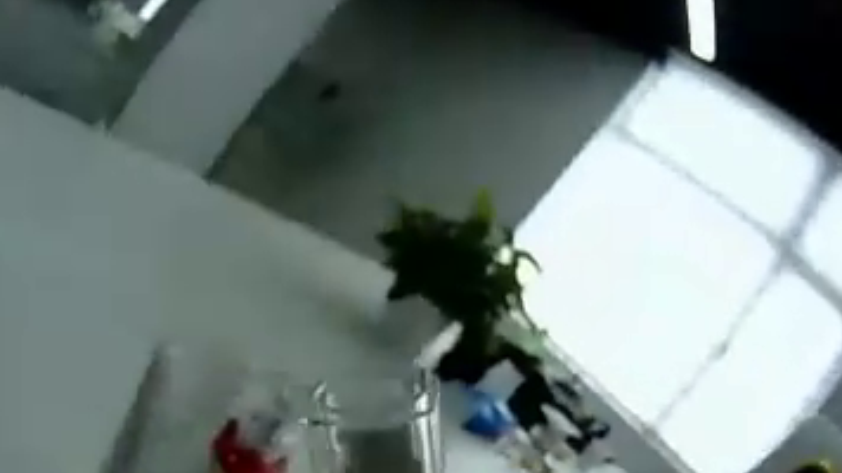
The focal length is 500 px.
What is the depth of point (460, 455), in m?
0.776
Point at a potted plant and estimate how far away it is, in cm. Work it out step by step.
Pixel: (460, 263)
Edges: (413, 208), (498, 334)
Apparent size = √((498 - 413)² + (334 - 208)²) = 152 px
Real size ≈ 32.3 cm
Distance = focal length · real size / apparent size = 500 · 32.3 / 152 = 106.2 cm
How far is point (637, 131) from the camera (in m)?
2.171
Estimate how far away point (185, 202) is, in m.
0.936
